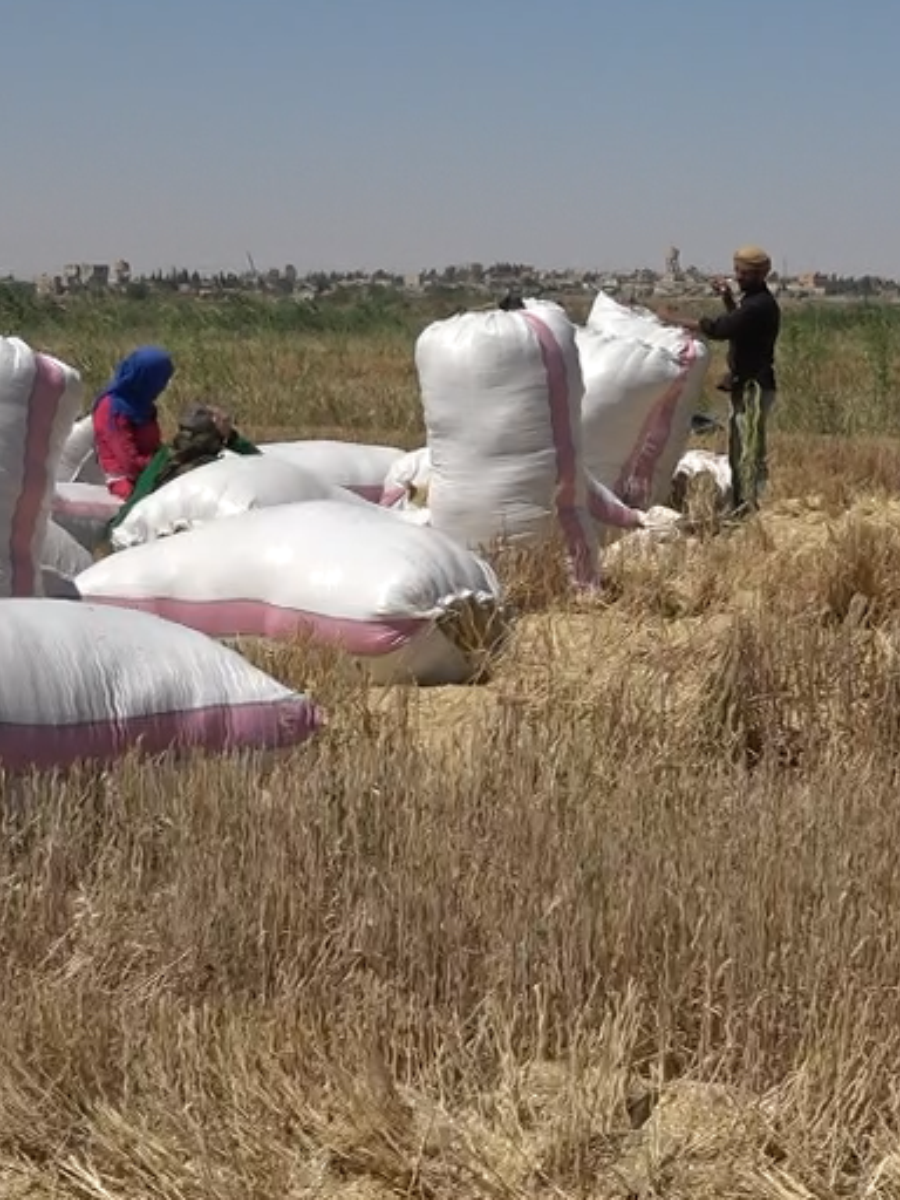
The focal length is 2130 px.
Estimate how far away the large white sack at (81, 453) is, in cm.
859.4
